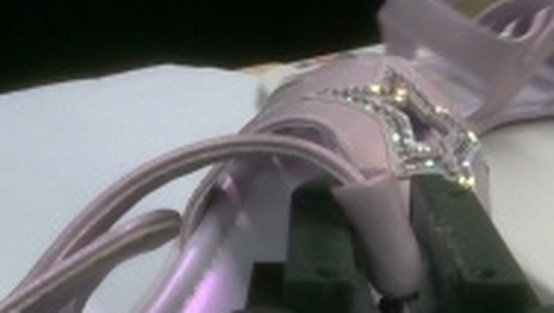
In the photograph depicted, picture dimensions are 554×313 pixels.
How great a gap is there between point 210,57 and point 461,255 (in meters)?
1.532

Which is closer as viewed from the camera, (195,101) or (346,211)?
(346,211)

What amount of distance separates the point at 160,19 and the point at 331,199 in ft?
4.523

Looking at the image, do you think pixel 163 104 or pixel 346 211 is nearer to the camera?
pixel 346 211

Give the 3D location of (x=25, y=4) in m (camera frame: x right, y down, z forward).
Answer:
(-0.459, -0.277, 1.214)

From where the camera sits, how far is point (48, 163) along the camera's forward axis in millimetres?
507

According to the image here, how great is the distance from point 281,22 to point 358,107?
1526 millimetres

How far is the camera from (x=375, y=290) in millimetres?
94

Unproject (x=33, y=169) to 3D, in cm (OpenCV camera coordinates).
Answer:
(-18.3, 1.1, 49.7)

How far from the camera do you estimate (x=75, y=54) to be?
4.418 ft

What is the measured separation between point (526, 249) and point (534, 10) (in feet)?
0.294

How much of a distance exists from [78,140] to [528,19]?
399mm

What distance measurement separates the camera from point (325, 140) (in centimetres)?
13.4

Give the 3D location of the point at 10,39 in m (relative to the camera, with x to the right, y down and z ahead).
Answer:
(-0.495, -0.216, 1.236)

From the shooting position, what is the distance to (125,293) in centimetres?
40.4

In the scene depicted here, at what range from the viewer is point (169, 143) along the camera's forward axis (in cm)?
55.5

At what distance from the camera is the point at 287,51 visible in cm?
170.0

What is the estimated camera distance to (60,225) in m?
0.449

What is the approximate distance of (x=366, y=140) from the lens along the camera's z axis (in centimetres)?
13.1
